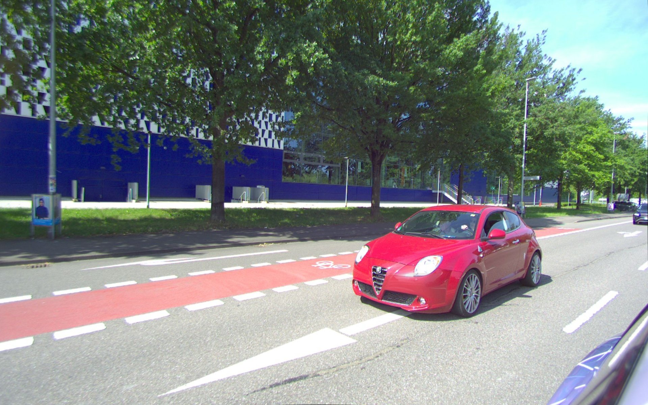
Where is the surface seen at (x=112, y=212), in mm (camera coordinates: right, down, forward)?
(-9789, 618, 15865)

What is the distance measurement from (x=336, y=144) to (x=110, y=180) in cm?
1604

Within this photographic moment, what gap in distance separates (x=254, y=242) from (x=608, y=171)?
46.7 meters

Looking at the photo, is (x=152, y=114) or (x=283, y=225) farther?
(x=283, y=225)

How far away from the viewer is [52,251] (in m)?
8.29

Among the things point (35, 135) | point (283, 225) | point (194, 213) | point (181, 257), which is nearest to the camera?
point (181, 257)

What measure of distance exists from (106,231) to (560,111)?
1319 inches

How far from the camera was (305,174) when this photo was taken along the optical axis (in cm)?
4988

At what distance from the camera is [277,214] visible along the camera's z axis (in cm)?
1987

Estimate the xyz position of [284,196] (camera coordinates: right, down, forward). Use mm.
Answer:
(-3462, -238, 32625)

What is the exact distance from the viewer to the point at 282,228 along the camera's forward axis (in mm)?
14440

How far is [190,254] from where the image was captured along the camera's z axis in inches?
348

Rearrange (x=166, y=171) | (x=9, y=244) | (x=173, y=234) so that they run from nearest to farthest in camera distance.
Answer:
1. (x=9, y=244)
2. (x=173, y=234)
3. (x=166, y=171)

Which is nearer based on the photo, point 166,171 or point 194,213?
point 194,213

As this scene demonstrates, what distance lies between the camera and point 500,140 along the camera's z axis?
79.7 feet

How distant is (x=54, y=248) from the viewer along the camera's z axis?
337 inches

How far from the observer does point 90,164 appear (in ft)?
74.4

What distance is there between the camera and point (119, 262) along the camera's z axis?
7.62 meters

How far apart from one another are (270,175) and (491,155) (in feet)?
66.1

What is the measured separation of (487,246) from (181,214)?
49.6ft

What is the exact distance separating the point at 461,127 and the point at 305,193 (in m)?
18.4

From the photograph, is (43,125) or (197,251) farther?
(43,125)

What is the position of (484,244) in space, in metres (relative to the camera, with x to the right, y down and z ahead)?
(2.25, 0.61, 4.57)
